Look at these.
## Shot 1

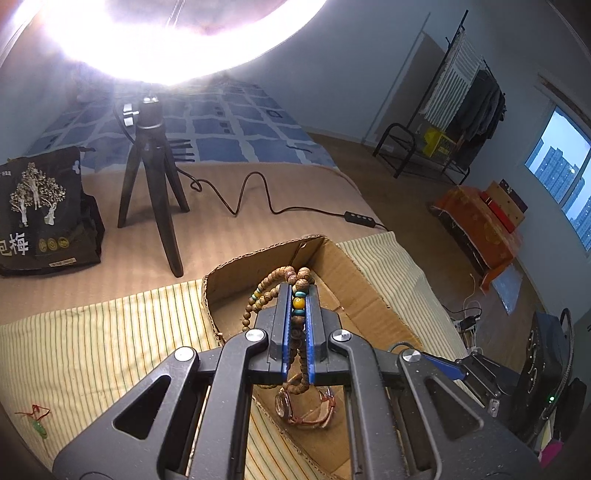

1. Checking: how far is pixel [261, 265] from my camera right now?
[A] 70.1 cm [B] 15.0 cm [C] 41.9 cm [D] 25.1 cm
[D] 25.1 cm
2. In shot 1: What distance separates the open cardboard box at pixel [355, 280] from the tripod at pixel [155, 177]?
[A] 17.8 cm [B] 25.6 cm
[B] 25.6 cm
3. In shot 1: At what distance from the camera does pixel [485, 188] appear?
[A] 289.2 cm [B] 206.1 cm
[B] 206.1 cm
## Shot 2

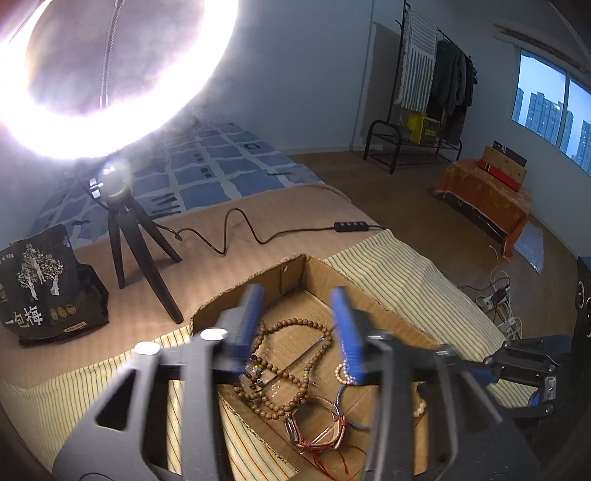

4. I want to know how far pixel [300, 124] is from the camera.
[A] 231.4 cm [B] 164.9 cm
[B] 164.9 cm
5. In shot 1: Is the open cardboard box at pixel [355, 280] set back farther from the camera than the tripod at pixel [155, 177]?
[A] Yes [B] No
[A] Yes
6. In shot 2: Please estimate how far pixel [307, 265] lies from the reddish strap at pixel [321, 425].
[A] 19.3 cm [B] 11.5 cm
[A] 19.3 cm
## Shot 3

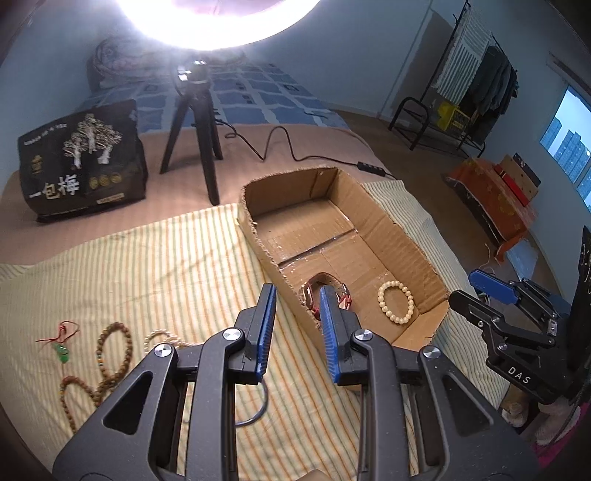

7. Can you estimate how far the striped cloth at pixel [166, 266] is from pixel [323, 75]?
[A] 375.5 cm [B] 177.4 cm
[B] 177.4 cm
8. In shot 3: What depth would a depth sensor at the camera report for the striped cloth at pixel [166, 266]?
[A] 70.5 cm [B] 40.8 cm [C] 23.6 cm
[C] 23.6 cm
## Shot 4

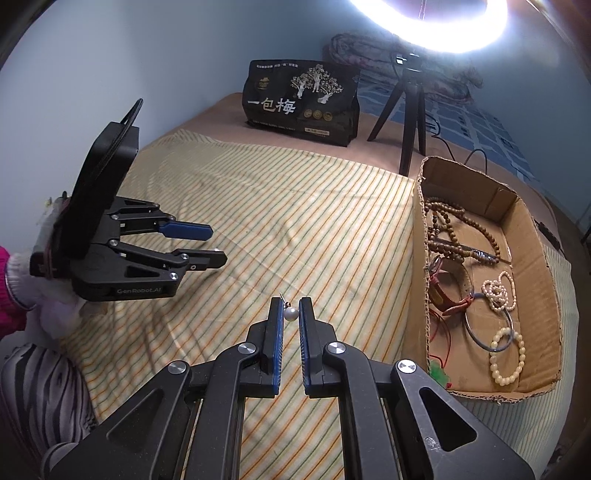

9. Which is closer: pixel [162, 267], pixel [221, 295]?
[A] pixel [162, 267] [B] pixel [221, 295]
[A] pixel [162, 267]
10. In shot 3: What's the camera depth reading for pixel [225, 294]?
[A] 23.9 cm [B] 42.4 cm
[A] 23.9 cm
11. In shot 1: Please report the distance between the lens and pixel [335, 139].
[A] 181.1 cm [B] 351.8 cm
[A] 181.1 cm
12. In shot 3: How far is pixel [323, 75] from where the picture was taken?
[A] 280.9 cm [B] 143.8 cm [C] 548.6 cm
[B] 143.8 cm
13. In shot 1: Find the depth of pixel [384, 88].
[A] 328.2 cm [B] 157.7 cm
[B] 157.7 cm
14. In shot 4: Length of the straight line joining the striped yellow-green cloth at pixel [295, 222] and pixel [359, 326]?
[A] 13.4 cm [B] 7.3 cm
[A] 13.4 cm
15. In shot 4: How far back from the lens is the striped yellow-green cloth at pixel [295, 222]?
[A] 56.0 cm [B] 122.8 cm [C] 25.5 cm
[C] 25.5 cm
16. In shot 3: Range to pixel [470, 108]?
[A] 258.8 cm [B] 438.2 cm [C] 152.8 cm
[C] 152.8 cm
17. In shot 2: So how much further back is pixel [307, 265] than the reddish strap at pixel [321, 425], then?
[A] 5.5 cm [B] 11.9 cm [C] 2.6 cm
[B] 11.9 cm
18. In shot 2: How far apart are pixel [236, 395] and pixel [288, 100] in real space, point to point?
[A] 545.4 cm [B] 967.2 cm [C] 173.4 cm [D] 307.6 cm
[C] 173.4 cm
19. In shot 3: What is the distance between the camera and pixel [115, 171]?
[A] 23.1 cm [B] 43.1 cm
[A] 23.1 cm
